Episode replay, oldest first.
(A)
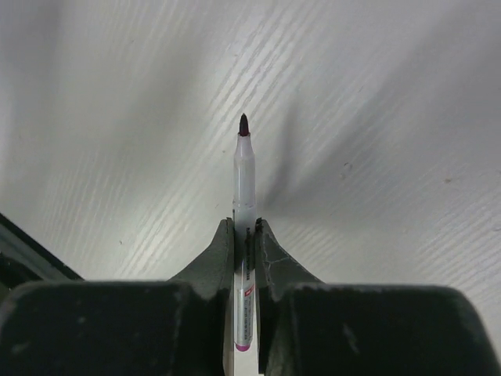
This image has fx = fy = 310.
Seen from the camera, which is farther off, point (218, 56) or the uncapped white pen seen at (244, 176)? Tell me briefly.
Point (218, 56) lies farther out.

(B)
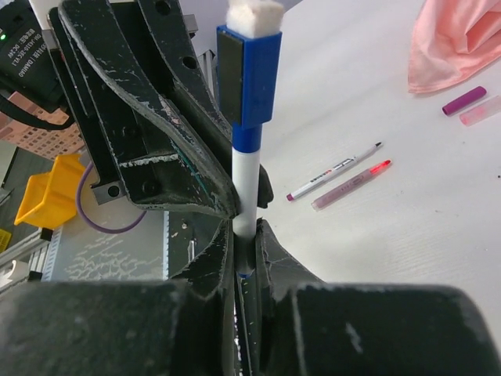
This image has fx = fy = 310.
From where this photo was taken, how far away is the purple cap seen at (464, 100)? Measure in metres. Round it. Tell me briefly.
Roughly 0.34 m.

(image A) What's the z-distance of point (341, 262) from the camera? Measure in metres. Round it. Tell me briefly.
Maybe 0.16 m.

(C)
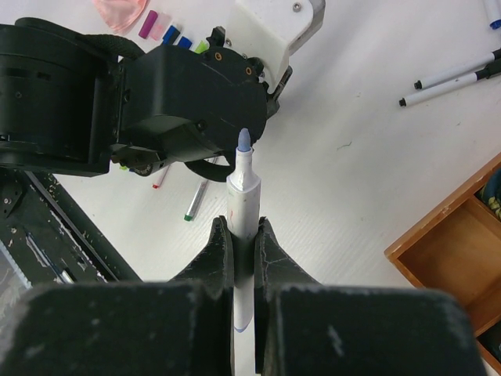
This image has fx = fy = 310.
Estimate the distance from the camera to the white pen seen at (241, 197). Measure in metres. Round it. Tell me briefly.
It's roughly 0.11 m from the lens.

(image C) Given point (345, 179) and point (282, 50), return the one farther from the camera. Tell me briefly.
I think point (345, 179).

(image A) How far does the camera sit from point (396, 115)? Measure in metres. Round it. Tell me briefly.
Point (396, 115) sits about 0.12 m away.

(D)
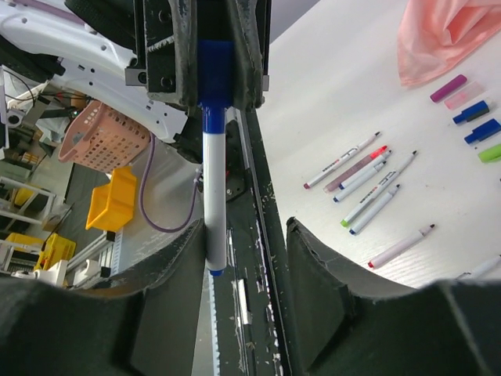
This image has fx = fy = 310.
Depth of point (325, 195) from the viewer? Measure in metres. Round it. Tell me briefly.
That's 0.46 m.

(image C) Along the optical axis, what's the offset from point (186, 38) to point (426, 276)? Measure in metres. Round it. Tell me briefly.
That's about -0.13 m.

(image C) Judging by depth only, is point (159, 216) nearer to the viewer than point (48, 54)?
No

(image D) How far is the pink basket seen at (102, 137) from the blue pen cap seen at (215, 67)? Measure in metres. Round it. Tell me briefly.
They're about 0.90 m apart.

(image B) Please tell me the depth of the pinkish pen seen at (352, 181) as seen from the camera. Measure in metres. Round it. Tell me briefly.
Close to 0.37 m.

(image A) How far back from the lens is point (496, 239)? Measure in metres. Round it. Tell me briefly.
Estimated at 0.13 m.

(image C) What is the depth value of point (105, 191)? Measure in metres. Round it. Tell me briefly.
About 0.46 m from the camera.

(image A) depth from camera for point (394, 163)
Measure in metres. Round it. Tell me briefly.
That's 0.13 m.

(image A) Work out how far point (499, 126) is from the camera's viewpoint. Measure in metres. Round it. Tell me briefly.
0.11 m.

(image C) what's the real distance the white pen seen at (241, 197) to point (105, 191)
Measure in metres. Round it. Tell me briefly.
Around 0.41 m.

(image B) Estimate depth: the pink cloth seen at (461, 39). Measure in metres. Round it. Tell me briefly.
It's about 0.35 m away.

